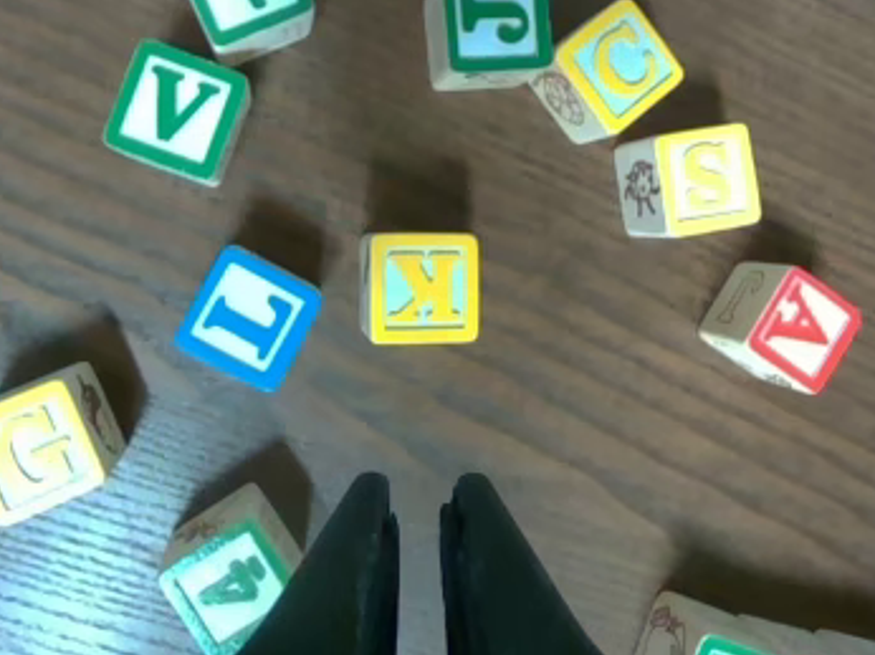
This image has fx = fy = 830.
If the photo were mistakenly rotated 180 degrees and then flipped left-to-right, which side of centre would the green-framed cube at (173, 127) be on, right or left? left
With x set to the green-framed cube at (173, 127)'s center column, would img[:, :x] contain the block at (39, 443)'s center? yes
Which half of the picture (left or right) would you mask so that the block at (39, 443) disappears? left
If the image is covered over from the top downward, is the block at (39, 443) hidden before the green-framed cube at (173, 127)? no
